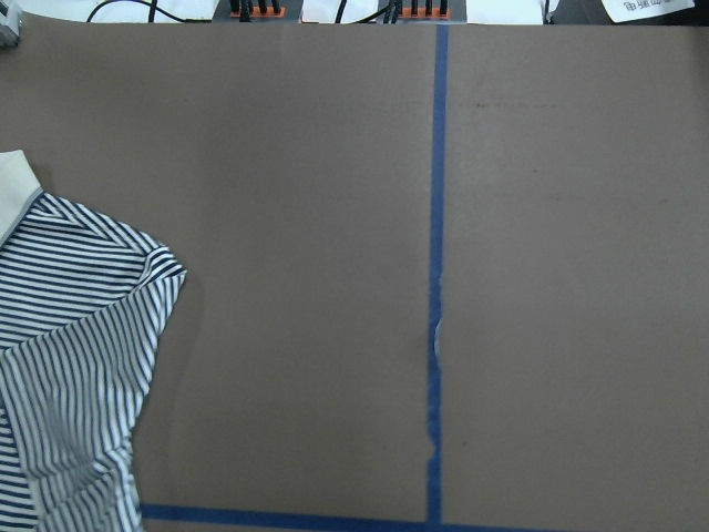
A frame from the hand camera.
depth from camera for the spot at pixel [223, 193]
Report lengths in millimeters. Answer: 415 millimeters.
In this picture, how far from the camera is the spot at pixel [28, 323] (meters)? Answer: 0.395 meters.
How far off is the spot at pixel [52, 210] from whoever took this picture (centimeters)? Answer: 41.4 centimeters.
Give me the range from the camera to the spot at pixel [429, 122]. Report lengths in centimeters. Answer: 42.0 centimeters.
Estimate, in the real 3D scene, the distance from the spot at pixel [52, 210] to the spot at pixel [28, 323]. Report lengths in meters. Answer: 0.092 meters.
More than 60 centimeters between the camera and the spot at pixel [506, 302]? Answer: No.
